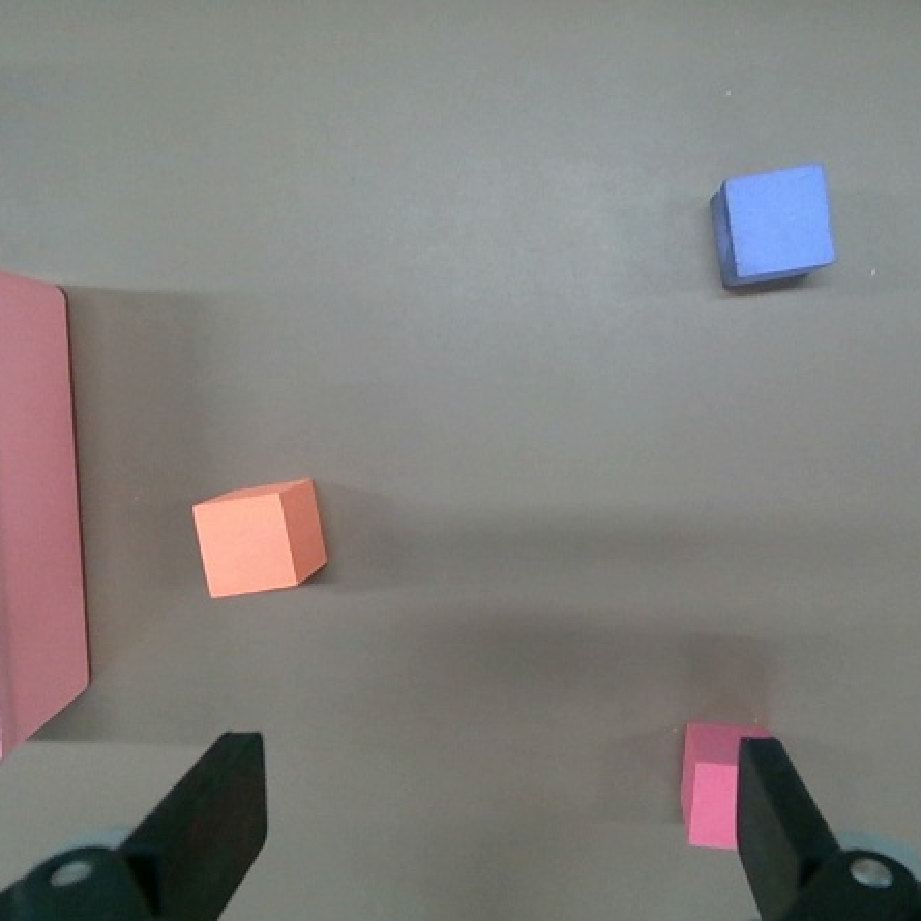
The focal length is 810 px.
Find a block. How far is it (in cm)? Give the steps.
Location: (261, 535)
Edges: (202, 551), (322, 527)
Apparent size = √((322 − 202)² + (551 − 527)²) = 122 px
Physical size ≈ 7.9 cm
Distance = focal length × physical size ÷ apparent size = 810 × 7.9 ÷ 122 = 52.5 cm
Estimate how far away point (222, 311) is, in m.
0.561
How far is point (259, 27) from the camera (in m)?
0.537
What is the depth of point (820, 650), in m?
0.565
